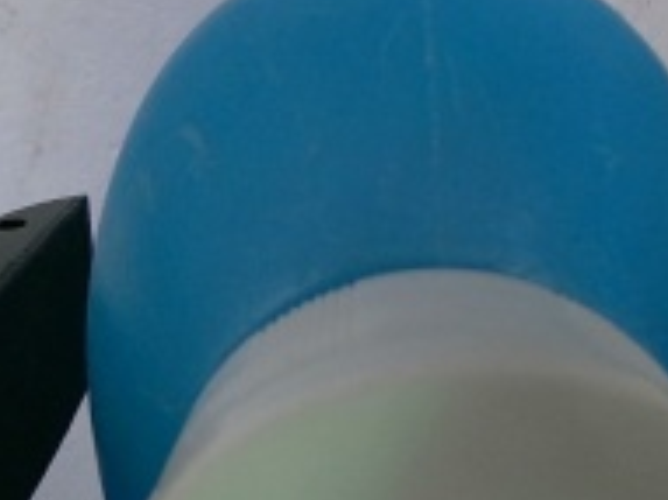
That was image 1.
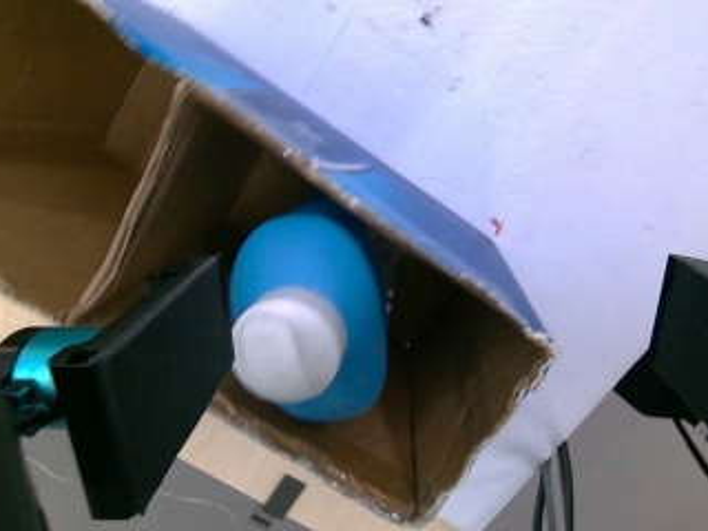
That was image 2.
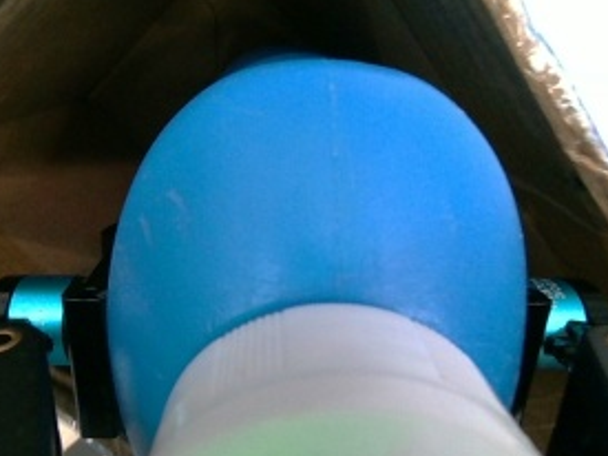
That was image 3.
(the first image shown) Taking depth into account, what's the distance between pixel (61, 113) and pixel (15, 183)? 26 mm
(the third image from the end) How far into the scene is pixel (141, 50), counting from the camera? 213 mm
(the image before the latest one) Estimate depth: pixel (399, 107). 306 mm
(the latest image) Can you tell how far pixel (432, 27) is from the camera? 87 mm
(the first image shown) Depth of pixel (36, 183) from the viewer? 223 mm
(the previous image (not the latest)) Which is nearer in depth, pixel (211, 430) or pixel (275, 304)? Pixel (275, 304)
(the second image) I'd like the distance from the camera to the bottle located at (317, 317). 135 mm
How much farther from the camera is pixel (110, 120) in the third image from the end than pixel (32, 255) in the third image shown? 120 mm
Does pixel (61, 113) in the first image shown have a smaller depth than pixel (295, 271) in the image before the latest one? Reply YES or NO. NO
